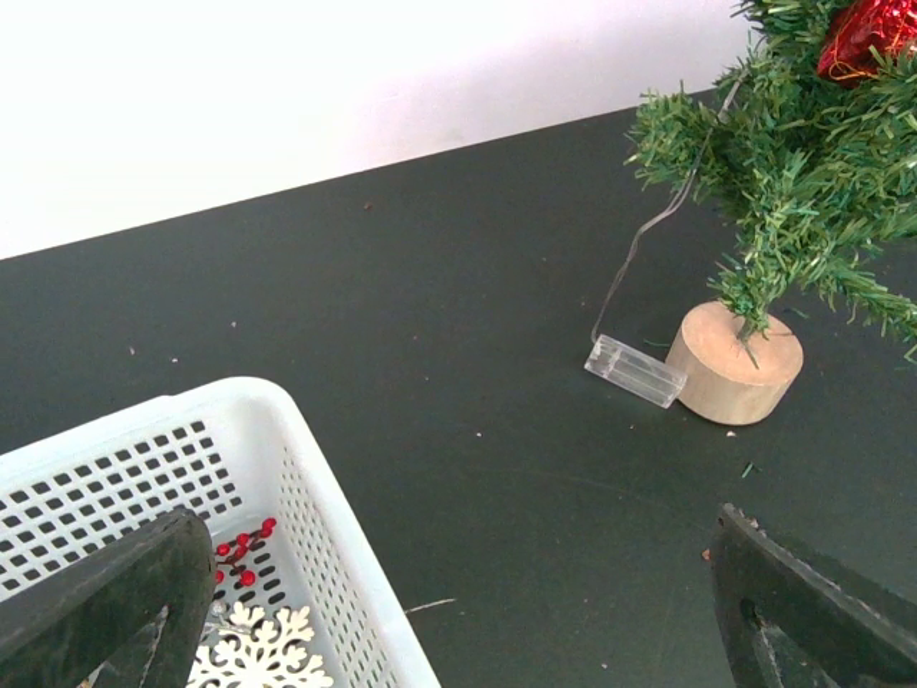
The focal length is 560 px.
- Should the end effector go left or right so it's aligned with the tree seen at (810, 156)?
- Easy: right.
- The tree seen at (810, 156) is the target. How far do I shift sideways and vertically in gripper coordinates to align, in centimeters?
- In the gripper frame, pointing the fingers straight at the tree seen at (810, 156) calls for a shift of 18.7 cm to the right and 3.5 cm up.
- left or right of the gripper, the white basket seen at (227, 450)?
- Should be left.
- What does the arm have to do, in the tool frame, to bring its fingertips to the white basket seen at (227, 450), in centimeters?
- It's 14.9 cm to the left, 13.6 cm down and 21.1 cm forward.
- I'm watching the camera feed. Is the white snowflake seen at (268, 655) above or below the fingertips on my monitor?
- In the 2D image, the white snowflake seen at (268, 655) is below the fingertips.
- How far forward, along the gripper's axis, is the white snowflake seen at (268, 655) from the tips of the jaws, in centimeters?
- 14.0 cm from the fingertips.
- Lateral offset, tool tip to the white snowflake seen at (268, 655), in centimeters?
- Probably 11.5 cm to the left.
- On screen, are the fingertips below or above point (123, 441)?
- The fingertips appear below point (123, 441) in the picture.
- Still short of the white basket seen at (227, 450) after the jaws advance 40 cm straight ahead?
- No
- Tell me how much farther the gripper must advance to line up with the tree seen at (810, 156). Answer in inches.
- The tree seen at (810, 156): 9.8 in.
